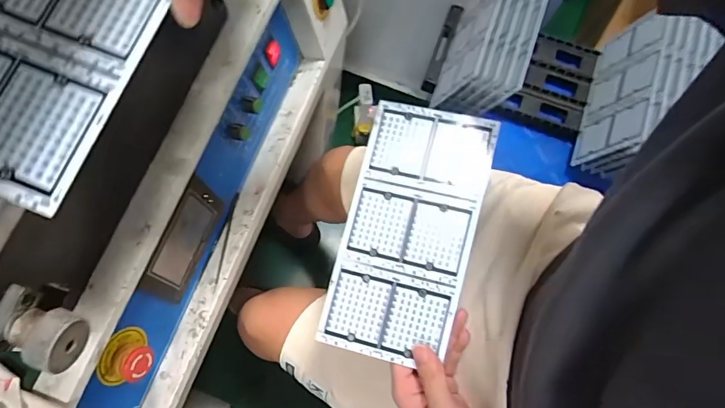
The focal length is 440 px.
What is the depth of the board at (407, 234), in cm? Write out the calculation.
Edge pixels: (435, 108), (383, 361)
True span ≈ 24.3 cm
Span in pixels = √((435 − 383)² + (361 − 108)²) = 258 px
Depth = focal length × true span / span in pixels = 440 × 24.3 / 258 = 41.4 cm
